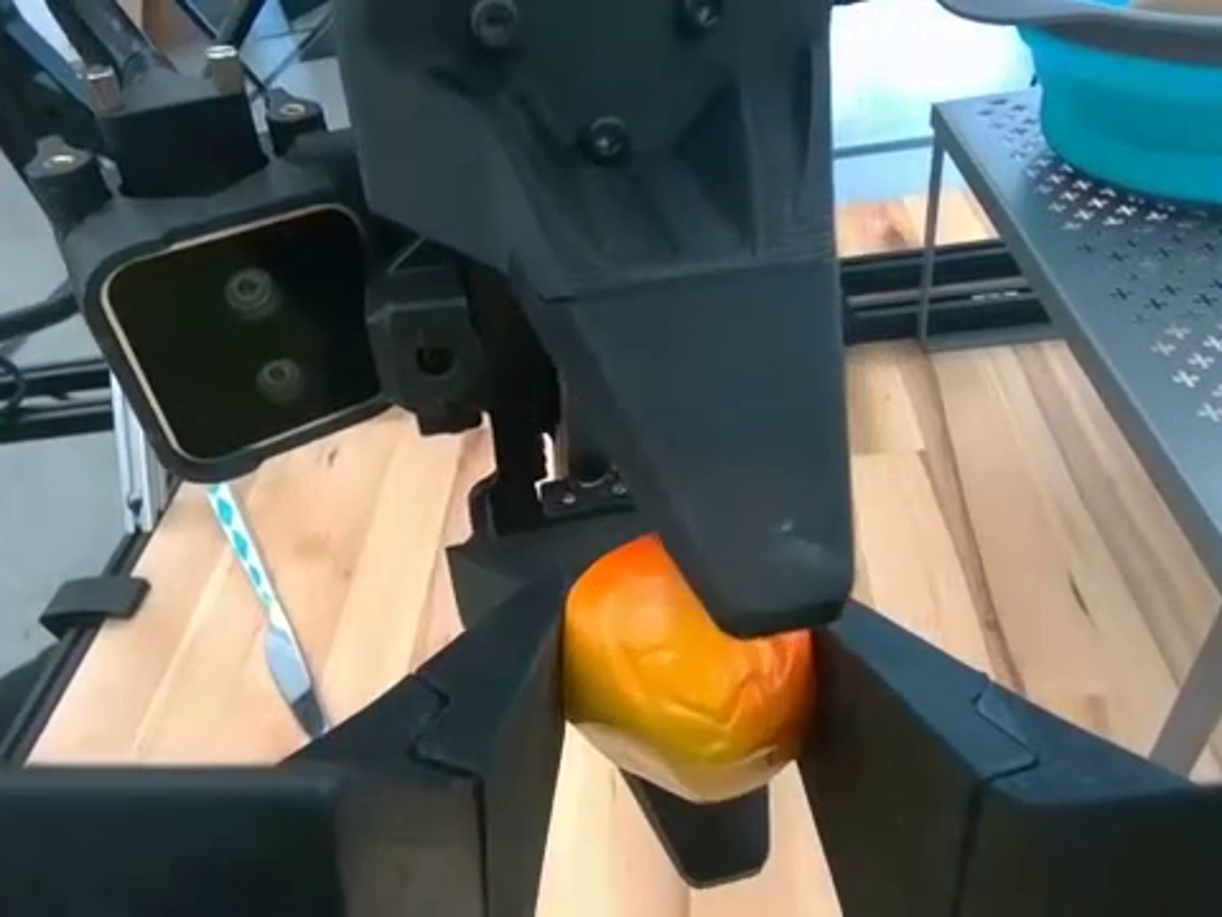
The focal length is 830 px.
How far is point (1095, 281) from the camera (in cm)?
29.2
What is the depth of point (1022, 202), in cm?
33.7
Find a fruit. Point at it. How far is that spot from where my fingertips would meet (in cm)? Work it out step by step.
Where the fingertips would meet: pixel (690, 603), depth: about 10.9 cm
Fruit: pixel (681, 668), depth: about 8.2 cm
Ahead = object depth - fingertip depth = 8.2 - 10.9 = -2.7 cm
Right of the fingertips: about -0.4 cm
Down from the fingertips: about 0.2 cm
Total distance = sqrt(ahead^2 + right^2 + down^2) = sqrt((-2.7)^2 + (-0.4)^2 + 0.2^2) = 2.7 cm
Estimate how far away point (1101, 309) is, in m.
0.281
